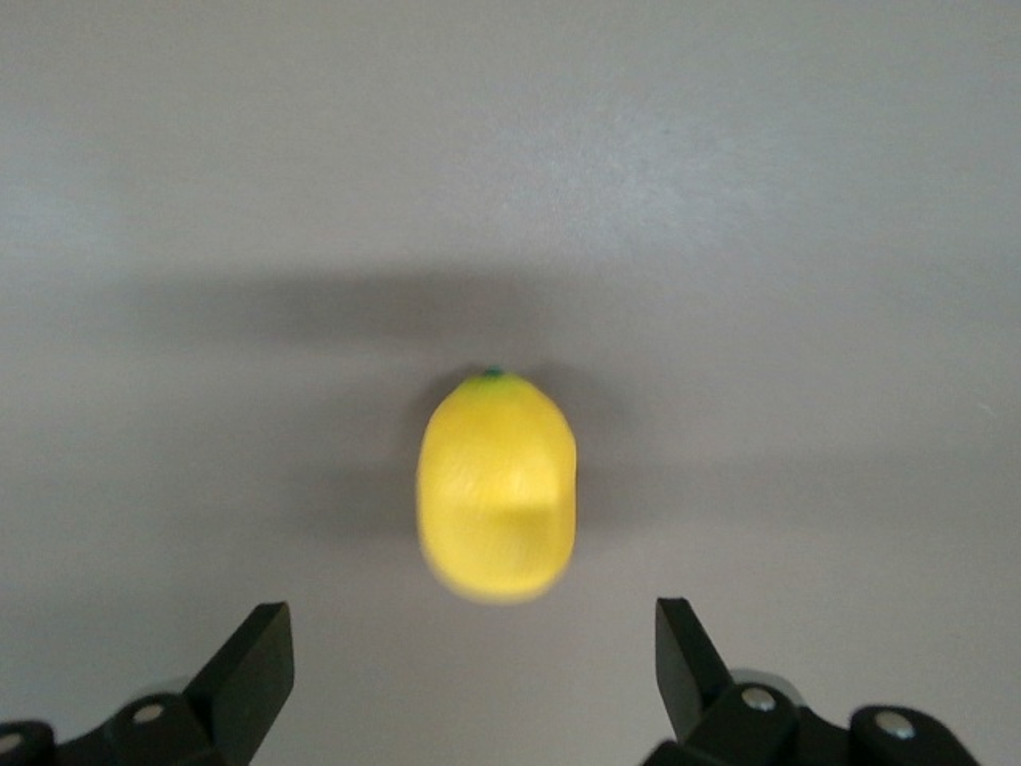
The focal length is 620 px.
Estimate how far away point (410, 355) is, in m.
0.256
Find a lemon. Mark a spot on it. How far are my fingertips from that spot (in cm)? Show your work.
Where the fingertips would meet: at (473, 610), depth: about 16.4 cm
Lemon: at (498, 458), depth: about 21.1 cm
Forward = object depth - fingertip depth = 21.1 - 16.4 = 4.7 cm
Right of the fingertips: about 0.5 cm
Down from the fingertips: about -3.5 cm
Straight-line distance = sqrt(forward^2 + right^2 + down^2) = sqrt(4.7^2 + 0.5^2 + (-3.5)^2) = 5.9 cm
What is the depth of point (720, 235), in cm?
24.2
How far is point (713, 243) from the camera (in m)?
0.243
